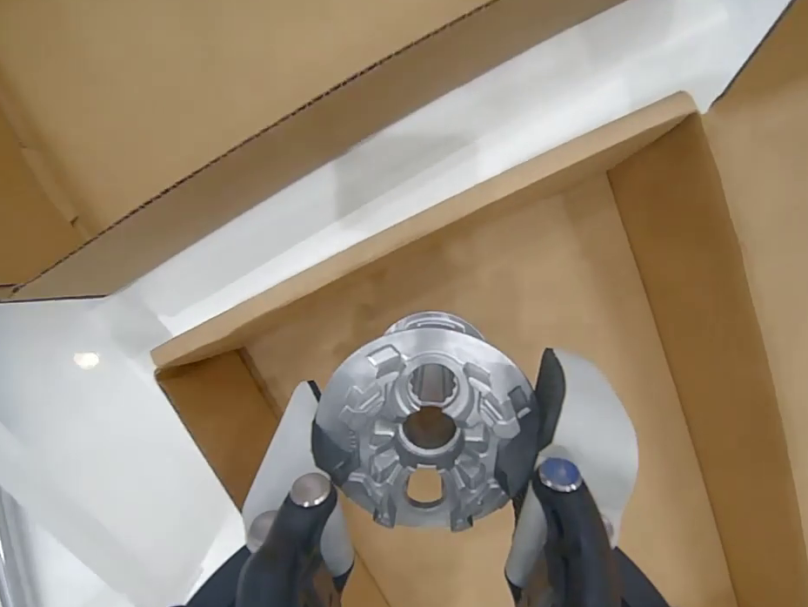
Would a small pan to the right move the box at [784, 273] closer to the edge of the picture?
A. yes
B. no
B

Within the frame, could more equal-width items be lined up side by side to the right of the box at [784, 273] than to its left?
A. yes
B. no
B

